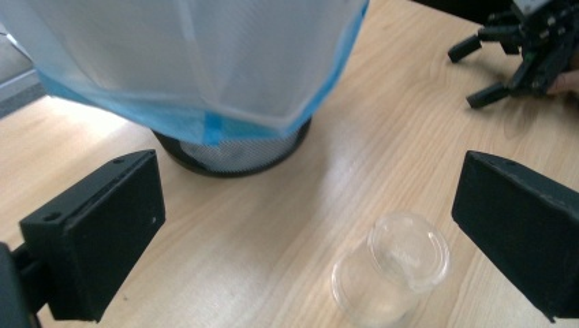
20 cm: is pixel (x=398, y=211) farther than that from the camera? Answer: yes
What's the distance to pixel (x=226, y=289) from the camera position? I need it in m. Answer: About 0.253 m.
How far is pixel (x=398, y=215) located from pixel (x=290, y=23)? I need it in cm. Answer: About 13.3 cm apart.
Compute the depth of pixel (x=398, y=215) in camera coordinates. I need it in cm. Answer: 19.1 cm or so.
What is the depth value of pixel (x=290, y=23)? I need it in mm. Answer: I'd say 159 mm.
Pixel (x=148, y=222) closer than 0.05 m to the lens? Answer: no
